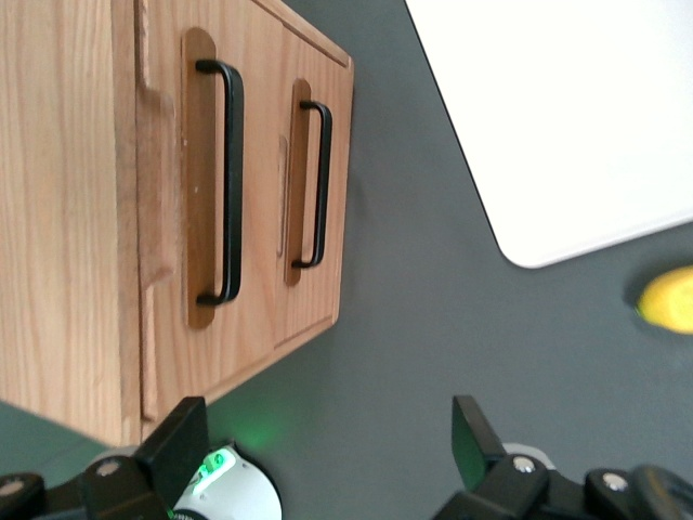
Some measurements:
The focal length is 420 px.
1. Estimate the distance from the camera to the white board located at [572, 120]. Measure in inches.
17.0
